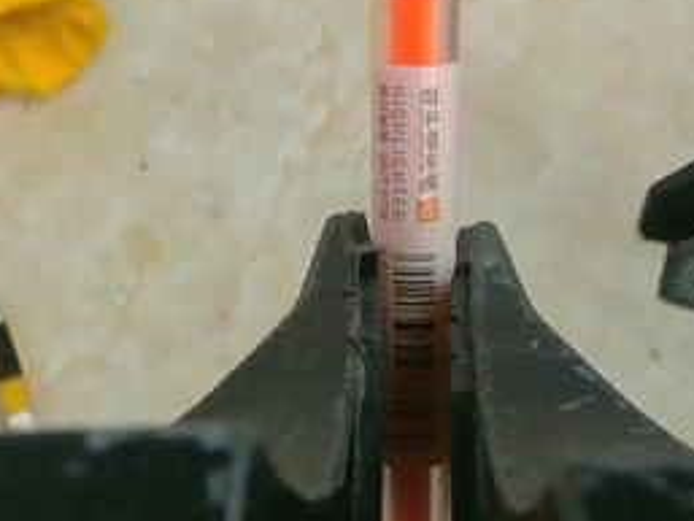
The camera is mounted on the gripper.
Has the surface at [252, 60] got more than 69 centimetres of space between it and the camera?
No
How far off is the surface at [63, 128] from whoever took this picture in cm? Round it. Leave out the unit.
46
the depth at the surface at [355, 203] in cm? Round it. Leave out the unit.
49
Are the camera and the surface at [344, 9] separated by more than 40 centimetres?
Yes
Please tell me the depth of the surface at [511, 139] as seen from the camera. [cm] Round it. Leave out the unit.
53
Could you tell me how far apart the surface at [355, 203] and the surface at [252, 60] really are in cm? Round it. Leave out the unit.
9
Distance from camera to the surface at [617, 217]: does it exceed 30 centimetres?
Yes
Say the depth of the surface at [598, 230]. [cm] Round it. Leave out the unit.
52
